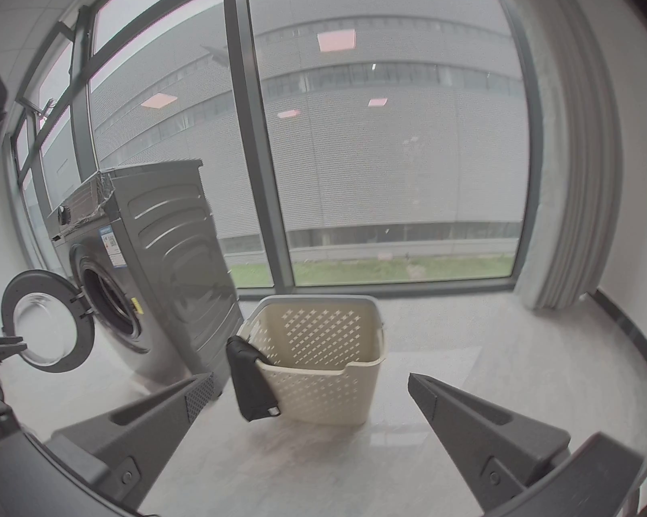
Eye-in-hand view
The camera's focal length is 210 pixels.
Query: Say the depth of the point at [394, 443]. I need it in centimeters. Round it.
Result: It's about 47 cm away.
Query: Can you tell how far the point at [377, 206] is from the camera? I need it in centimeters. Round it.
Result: The camera is 104 cm from the point at [377, 206].
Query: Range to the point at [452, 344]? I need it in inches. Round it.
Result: Somewhere near 31 in.
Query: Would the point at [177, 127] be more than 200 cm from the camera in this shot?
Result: no
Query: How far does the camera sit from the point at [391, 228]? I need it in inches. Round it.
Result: The camera is 43 in from the point at [391, 228].
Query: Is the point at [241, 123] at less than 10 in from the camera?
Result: no
